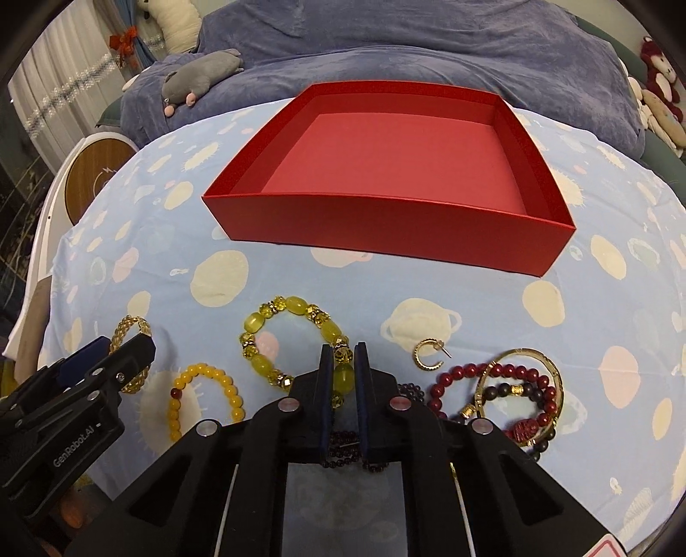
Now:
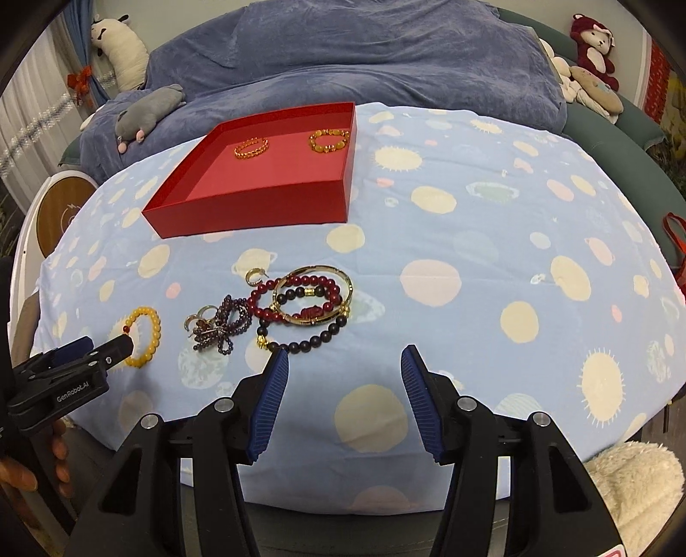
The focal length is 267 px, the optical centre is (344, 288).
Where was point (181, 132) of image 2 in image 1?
[239, 98]
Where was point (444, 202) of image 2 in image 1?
[617, 262]
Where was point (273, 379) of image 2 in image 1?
on the gripper
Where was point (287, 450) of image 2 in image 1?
out of view
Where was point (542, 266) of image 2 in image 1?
[677, 354]
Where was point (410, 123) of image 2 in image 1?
[548, 135]
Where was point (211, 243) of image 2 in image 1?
[329, 268]
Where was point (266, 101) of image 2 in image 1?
[343, 74]
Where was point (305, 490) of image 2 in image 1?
out of view
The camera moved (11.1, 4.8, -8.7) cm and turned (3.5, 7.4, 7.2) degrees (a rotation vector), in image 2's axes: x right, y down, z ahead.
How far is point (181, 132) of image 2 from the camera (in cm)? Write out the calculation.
Same point in image 1: (239, 98)
Lens distortion: too large to triangulate
Depth ≈ 77.3 cm
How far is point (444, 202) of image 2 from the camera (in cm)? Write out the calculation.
Same point in image 1: (617, 262)
Lens distortion: too large to triangulate
Depth ≈ 25.4 cm
